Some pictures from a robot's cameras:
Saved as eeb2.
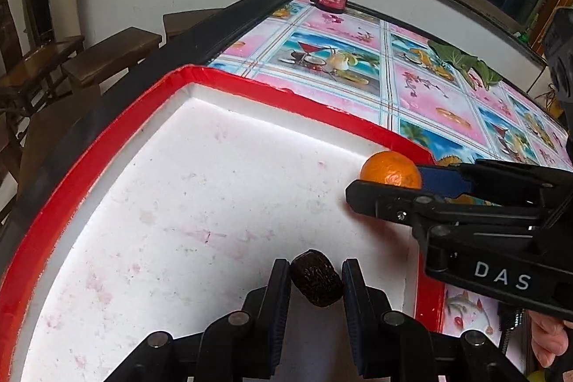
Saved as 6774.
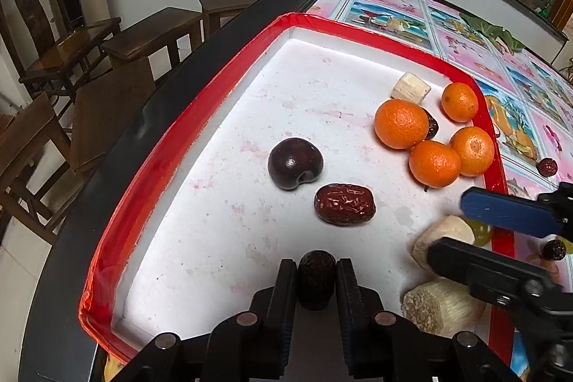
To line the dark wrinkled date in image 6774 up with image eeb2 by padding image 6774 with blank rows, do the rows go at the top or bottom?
top
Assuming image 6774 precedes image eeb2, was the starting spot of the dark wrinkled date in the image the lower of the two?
no
